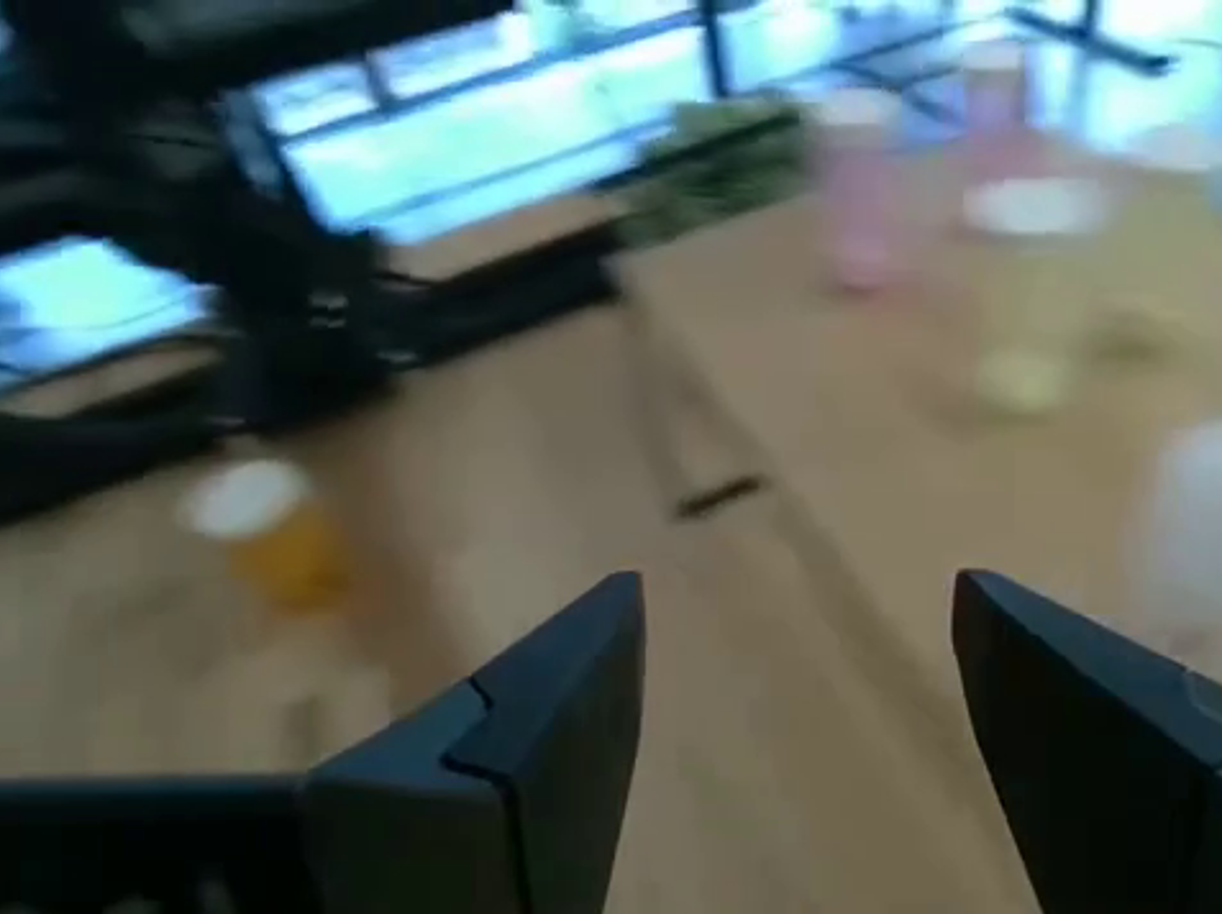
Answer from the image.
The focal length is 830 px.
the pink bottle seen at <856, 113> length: 6.3 cm.
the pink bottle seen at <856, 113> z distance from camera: 24.6 cm.
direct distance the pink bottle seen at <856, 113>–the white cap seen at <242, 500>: 31.6 cm.
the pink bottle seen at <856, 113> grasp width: 2.3 cm.
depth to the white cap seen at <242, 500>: 37.6 cm.
